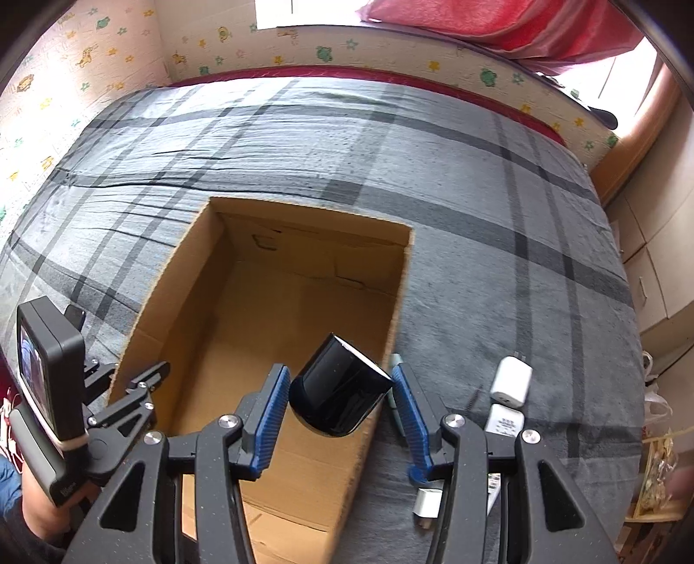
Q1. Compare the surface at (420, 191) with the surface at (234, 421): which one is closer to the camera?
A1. surface at (234, 421)

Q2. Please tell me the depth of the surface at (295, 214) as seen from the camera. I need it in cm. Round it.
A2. 24

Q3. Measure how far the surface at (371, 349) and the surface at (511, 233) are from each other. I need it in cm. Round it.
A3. 32

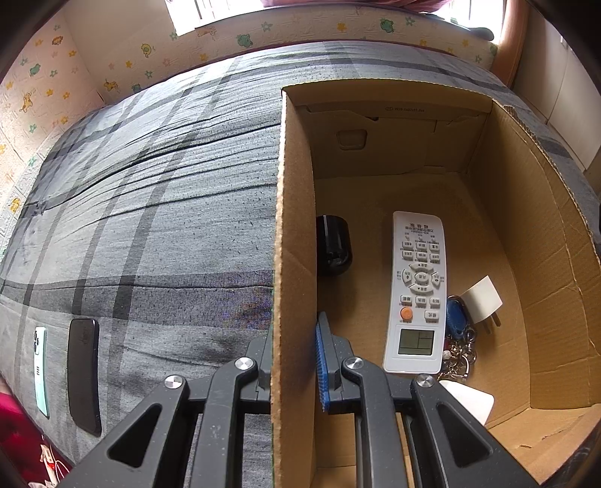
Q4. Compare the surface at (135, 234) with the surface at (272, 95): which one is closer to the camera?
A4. surface at (135, 234)

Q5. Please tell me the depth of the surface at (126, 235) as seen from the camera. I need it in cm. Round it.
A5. 26

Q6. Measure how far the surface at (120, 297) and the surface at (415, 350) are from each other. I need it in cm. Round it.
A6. 30

